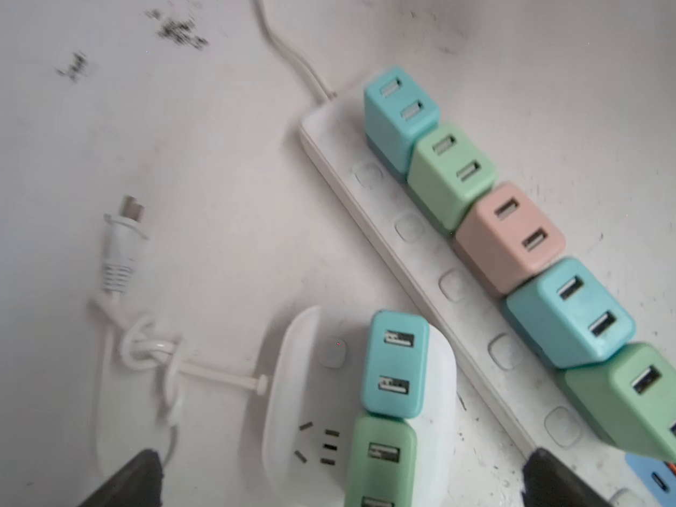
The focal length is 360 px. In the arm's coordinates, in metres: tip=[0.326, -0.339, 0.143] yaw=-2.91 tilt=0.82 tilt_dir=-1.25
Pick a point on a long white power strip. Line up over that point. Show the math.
Long white power strip: pixel (420, 256)
Where the gripper would land: (351, 443)
Gap right in the image ≈ 0.040 m
Gap up in the image ≈ 0.089 m
Image right, in the arm's axes = (cos(yaw), sin(yaw)) = (cos(-2.91), sin(-2.91)) = (-0.973, -0.230)
Image up, in the arm's axes = (-sin(yaw), cos(yaw)) = (0.230, -0.973)
Move = gap right × image right + gap up × image up = 0.040 × (-0.973, -0.230) + 0.089 × (0.230, -0.973) = (-0.018, -0.096) m
Target = tip + move = (0.326, -0.339) + (-0.018, -0.096) = (0.308, -0.435) m
Distance to move = √((-0.018)² + (-0.096)²) = 0.098 m
Lined up before moving (within 0.02 m)? 0.098 ≥ 0.02, so no
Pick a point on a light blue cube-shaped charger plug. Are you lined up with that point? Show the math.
Light blue cube-shaped charger plug: pixel (396, 364)
Where the gripper would land: (351, 443)
Gap right in the image ≈ 0.020 m
Gap up in the image ≈ 0.028 m
Image right, in the arm's axes = (cos(yaw), sin(yaw)) = (cos(-2.91), sin(-2.91)) = (-0.973, -0.230)
Image up, in the arm's axes = (-sin(yaw), cos(yaw)) = (0.230, -0.973)
Move = gap right × image right + gap up × image up = 0.020 × (-0.973, -0.230) + 0.028 × (0.230, -0.973) = (-0.013, -0.032) m
Target = tip + move = (0.326, -0.339) + (-0.013, -0.032) = (0.313, -0.371) m
Distance to move = √((-0.013)² + (-0.032)²) = 0.035 m
Lined up (within 0.02 m)? 0.035 ≥ 0.02, so no
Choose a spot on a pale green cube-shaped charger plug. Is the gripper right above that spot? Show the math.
Pale green cube-shaped charger plug: pixel (377, 479)
Where the gripper would land: (351, 443)
Gap right in the image ≈ 0.011 m
Gap up in the image ≈ -0.012 m
Image right, in the arm's axes = (cos(yaw), sin(yaw)) = (cos(-2.91), sin(-2.91)) = (-0.973, -0.230)
Image up, in the arm's axes = (-sin(yaw), cos(yaw)) = (0.230, -0.973)
Move = gap right × image right + gap up × image up = 0.011 × (-0.973, -0.230) + (-0.012) × (0.230, -0.973) = (-0.013, 0.009) m
Target = tip + move = (0.326, -0.339) + (-0.013, 0.009) = (0.313, -0.330) m
Distance to move = √((-0.013)² + 0.009²) = 0.016 m
Lined up (within 0.02 m)? 0.016 < 0.02, so yes
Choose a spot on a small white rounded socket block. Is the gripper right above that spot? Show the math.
Small white rounded socket block: pixel (297, 391)
Where the gripper would land: (351, 443)
Gap right in the image ≈ -0.031 m
Gap up in the image ≈ 0.020 m
Image right, in the arm's axes = (cos(yaw), sin(yaw)) = (cos(-2.91), sin(-2.91)) = (-0.973, -0.230)
Image up, in the arm's axes = (-sin(yaw), cos(yaw)) = (0.230, -0.973)
Move = gap right × image right + gap up × image up = -0.031 × (-0.973, -0.230) + 0.020 × (0.230, -0.973) = (0.035, -0.012) m
Target = tip + move = (0.326, -0.339) + (0.035, -0.012) = (0.361, -0.351) m
Distance to move = √(0.035² + (-0.012)²) = 0.037 m
Lined up (within 0.02 m)? 0.037 ≥ 0.02, so no
